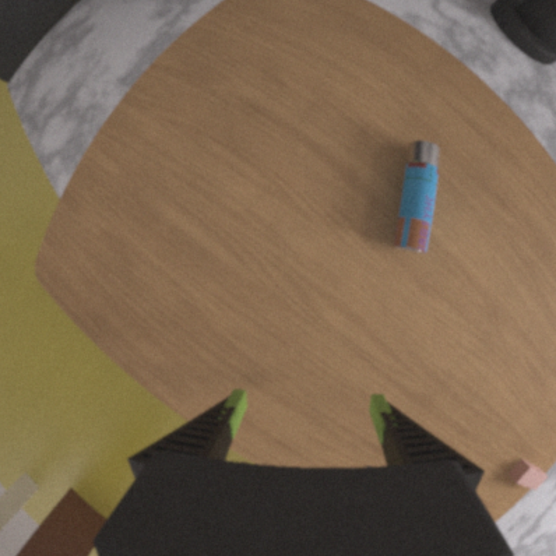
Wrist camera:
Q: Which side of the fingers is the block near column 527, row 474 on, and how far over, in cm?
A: Right by 22.8 cm
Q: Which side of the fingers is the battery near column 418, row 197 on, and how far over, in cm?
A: Right by 6.4 cm
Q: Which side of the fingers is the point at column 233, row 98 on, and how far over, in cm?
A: Left by 5.1 cm
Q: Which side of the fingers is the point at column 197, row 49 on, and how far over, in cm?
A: Left by 8.6 cm
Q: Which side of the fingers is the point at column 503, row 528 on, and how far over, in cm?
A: Right by 27.0 cm
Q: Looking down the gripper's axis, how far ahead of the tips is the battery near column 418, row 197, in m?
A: 0.023 m
